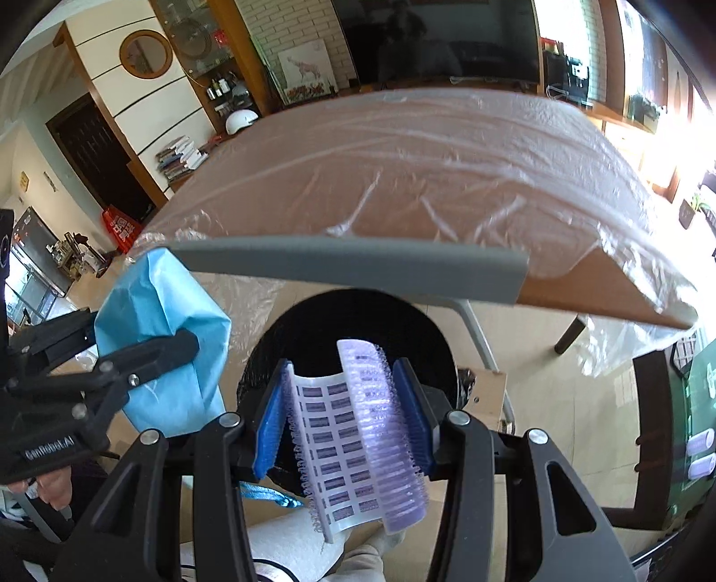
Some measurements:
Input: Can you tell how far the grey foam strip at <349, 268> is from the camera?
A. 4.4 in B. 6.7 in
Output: B.
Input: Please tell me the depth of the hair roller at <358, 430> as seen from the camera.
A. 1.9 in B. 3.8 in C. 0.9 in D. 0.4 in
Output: B.
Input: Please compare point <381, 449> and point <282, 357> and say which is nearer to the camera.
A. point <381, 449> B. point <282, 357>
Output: A.
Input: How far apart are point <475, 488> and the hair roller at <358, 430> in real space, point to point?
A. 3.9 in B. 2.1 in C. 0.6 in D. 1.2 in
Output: B.
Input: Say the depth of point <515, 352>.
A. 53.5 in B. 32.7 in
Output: B.
